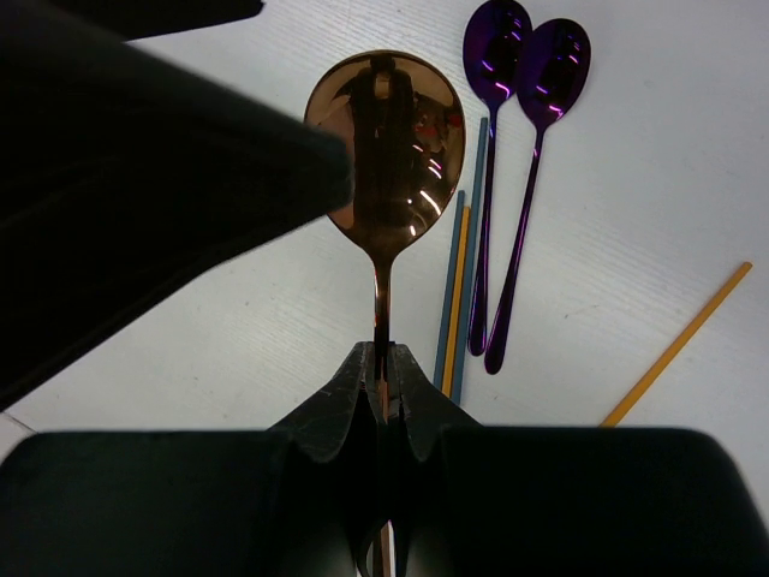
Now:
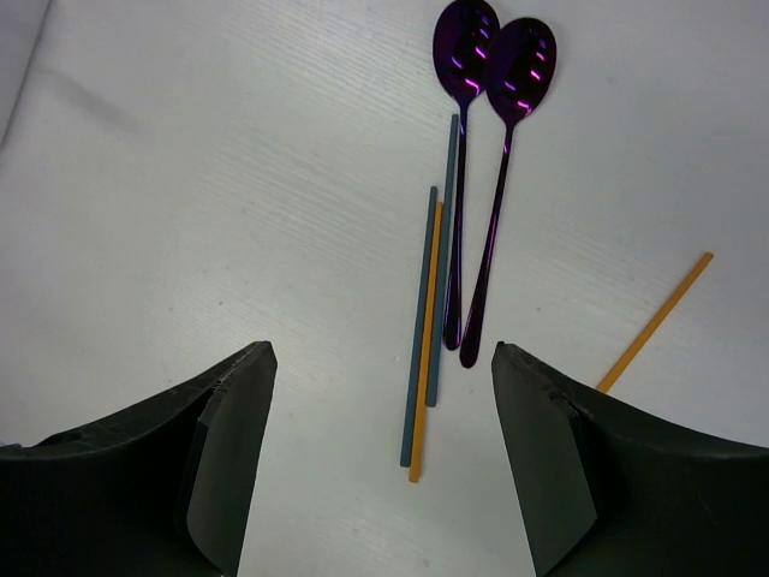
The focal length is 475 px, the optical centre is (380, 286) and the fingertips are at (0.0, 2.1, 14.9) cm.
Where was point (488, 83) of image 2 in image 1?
[519, 86]
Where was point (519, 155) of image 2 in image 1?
[549, 160]
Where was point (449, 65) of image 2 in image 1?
[480, 68]
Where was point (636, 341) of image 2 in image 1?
[667, 352]
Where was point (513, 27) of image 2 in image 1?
[546, 29]
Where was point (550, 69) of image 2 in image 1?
[584, 72]
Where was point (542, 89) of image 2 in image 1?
[575, 92]
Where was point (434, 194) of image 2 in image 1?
[461, 198]
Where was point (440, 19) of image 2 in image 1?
[471, 21]
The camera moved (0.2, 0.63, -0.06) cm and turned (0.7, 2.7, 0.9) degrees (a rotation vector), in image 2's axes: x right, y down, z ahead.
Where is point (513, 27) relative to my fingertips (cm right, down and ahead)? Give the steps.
In image 1: (546, 29)
Lens distortion: small
Without the rotation = (546, 29) rotated by (-0.7, -2.7, -0.9) degrees = (516, 38)
Parallax in y = 38 − 27 = 11 px
Pixels from centre = 38 − 286 = -248 px
Depth = (focal length × move down − pixels from centre × move ahead) / parallax = (475 × 0.63 − (-248) × (-0.06)) / 11 = (299.25 − 14.88) / 11 = 284.37 / 11 = 25.9 cm
Right of the camera ≈ 7.3 cm
Down from the camera ≈ -14.4 cm
From the fingertips = (right, down, depth) − fingertips = (7.3, -14.4, 25.9) − (0.0, 2.1, 14.9) = (7.3, -16.5, 11.0) cm
Between the fingers? no
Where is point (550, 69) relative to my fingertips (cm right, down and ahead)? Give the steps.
In image 1: (584, 72)
Lens distortion: small
Without the rotation = (584, 72) rotated by (-0.7, -2.7, -0.9) degrees = (554, 80)
Parallax in y = 80 − 69 = 11 px
Pixels from centre = 80 − 286 = -206 px
Depth = (focal length × move down − pixels from centre × move ahead) / parallax = (475 × 0.63 − (-206) × (-0.06)) / 11 = (299.25 − 12.36) / 11 = 286.89 / 11 = 26.1 cm
Right of the camera ≈ 9.5 cm
Down from the camera ≈ -12.1 cm
From the fingertips = (right, down, depth) − fingertips = (9.5, -12.1, 26.1) − (0.0, 2.1, 14.9) = (9.5, -14.2, 11.2) cm
Between the fingers? no
